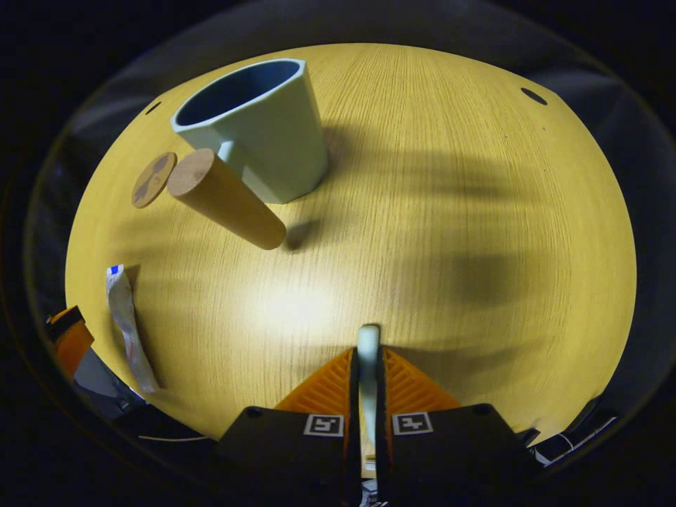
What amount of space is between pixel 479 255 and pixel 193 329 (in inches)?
9.42

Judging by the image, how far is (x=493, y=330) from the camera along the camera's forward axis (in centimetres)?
12.3

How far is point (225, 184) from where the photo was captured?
0.232 feet

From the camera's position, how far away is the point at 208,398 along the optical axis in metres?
0.146

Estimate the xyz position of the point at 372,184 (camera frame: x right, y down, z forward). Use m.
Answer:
(0.024, -0.058, 0.159)

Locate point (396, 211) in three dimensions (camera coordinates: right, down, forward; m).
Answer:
(0.040, -0.033, 0.152)

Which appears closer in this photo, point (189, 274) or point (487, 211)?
point (487, 211)

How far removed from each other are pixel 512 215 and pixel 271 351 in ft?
0.718

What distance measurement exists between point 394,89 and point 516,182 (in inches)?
6.69

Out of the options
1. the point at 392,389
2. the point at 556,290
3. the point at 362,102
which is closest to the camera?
the point at 392,389

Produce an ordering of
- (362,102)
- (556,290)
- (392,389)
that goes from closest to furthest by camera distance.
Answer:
1. (392,389)
2. (556,290)
3. (362,102)

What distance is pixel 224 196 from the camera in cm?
7.3

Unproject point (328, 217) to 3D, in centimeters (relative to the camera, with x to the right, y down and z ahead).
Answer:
(-0.7, -2.8, 15.8)

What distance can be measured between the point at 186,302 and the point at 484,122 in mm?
343

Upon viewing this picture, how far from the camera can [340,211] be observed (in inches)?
6.21

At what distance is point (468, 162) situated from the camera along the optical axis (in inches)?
5.96

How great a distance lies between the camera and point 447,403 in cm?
6.6

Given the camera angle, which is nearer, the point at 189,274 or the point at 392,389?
the point at 392,389

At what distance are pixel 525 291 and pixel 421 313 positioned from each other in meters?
0.086

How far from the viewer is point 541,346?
11.1 centimetres

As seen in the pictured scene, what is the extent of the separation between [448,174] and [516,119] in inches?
6.39

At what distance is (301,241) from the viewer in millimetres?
157

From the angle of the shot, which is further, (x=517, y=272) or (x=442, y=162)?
(x=442, y=162)
